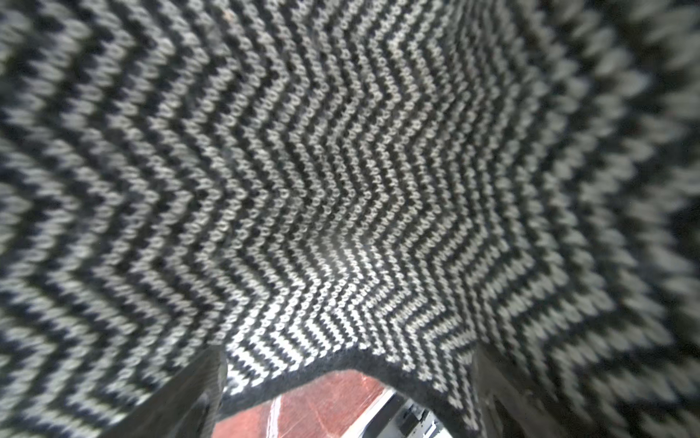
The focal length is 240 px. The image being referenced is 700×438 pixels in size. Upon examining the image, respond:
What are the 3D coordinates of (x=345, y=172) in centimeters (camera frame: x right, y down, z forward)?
(-0.1, -2.0, 11.6)

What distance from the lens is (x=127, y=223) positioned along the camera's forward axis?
8.5 cm

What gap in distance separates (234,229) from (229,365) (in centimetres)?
5.9

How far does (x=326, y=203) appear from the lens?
0.380ft

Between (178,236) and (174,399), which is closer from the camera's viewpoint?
(174,399)

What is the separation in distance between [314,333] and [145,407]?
0.072 m

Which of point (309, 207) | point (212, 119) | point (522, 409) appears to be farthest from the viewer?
point (309, 207)

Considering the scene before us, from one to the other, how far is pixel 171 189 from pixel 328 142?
0.063m

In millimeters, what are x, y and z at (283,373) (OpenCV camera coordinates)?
(-32, 72, 120)

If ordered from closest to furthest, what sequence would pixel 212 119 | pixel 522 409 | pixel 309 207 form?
pixel 522 409 < pixel 212 119 < pixel 309 207

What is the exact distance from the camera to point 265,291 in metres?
0.112

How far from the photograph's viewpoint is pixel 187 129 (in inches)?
3.45

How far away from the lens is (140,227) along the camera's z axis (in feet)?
0.285

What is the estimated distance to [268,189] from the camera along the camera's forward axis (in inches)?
4.06

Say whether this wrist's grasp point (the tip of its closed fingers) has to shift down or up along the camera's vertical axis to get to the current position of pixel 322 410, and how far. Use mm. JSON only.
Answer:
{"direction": "down", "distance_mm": 68}

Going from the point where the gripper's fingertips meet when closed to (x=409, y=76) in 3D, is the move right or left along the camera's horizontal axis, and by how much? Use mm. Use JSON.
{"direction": "right", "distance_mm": 27}

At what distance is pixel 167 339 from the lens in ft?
0.319

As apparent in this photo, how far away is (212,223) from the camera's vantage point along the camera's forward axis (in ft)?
0.316

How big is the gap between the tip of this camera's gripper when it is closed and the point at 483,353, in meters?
0.049

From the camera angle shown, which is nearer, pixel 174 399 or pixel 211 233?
pixel 174 399

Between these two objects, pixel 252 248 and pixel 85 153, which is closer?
pixel 85 153

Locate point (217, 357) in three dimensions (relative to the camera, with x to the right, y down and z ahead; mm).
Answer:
(-48, 48, 90)

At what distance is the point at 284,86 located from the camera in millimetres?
97

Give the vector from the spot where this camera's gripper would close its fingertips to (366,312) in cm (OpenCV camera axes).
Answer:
(1.0, -0.2, 3.9)

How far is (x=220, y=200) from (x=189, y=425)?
7.1cm

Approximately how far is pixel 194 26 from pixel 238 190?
0.052m
